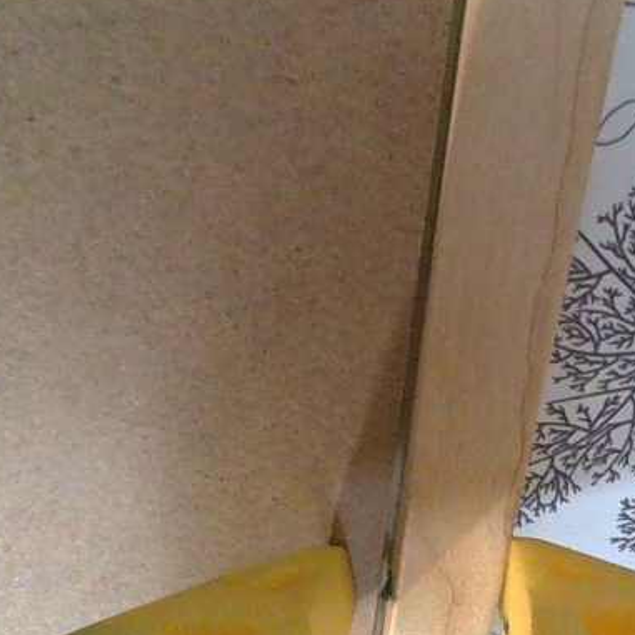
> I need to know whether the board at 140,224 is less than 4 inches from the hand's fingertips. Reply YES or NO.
YES
